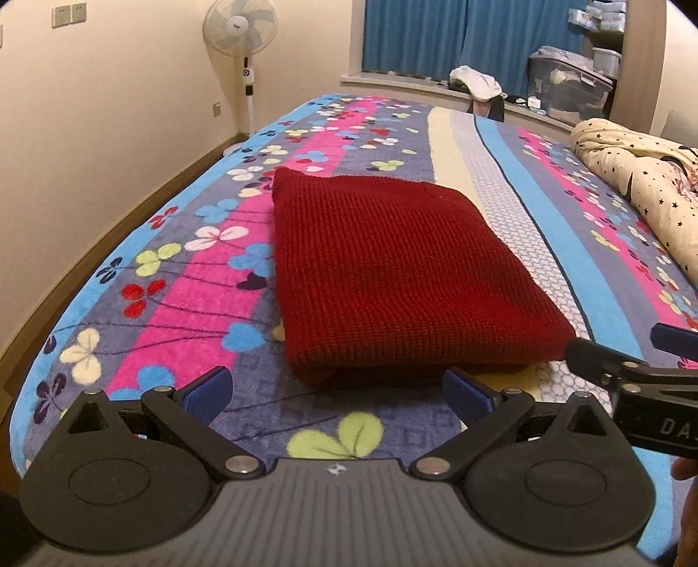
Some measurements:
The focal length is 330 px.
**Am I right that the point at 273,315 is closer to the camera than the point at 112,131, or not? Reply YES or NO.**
YES

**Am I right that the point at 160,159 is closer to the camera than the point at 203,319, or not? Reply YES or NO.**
NO

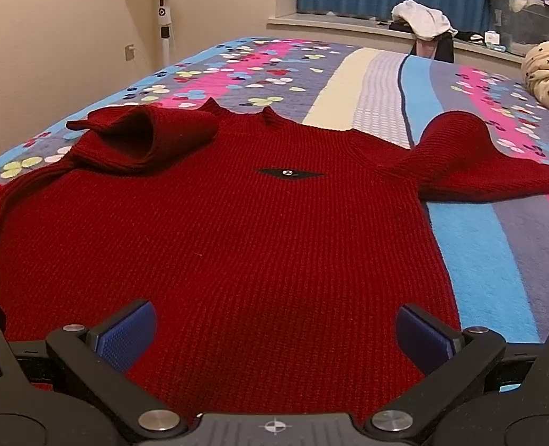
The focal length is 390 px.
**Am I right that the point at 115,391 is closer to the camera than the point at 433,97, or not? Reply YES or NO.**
YES

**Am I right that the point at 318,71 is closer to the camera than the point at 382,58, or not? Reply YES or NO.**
YES

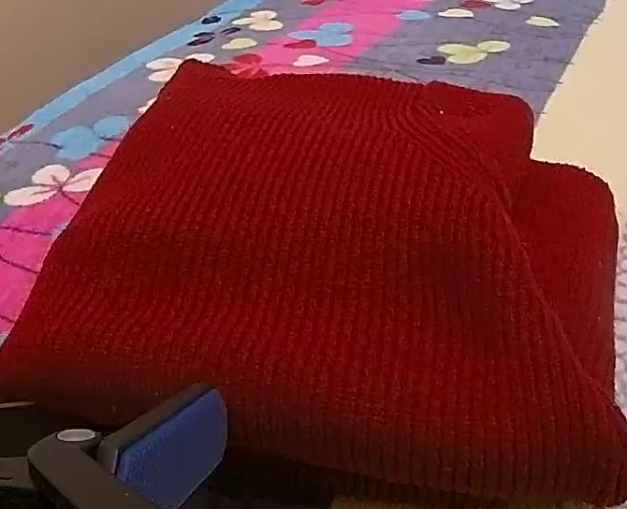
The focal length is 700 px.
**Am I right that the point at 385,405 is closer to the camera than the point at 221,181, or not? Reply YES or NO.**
YES

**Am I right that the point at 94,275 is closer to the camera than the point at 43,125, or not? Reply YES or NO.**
YES

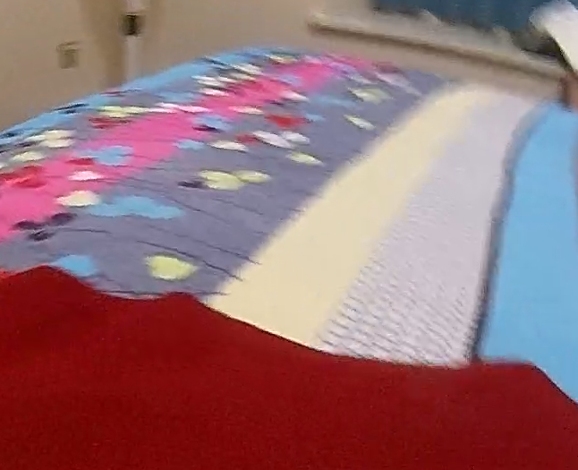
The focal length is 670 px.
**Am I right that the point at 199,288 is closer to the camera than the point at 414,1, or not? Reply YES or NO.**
YES

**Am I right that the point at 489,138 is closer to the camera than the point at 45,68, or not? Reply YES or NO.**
YES

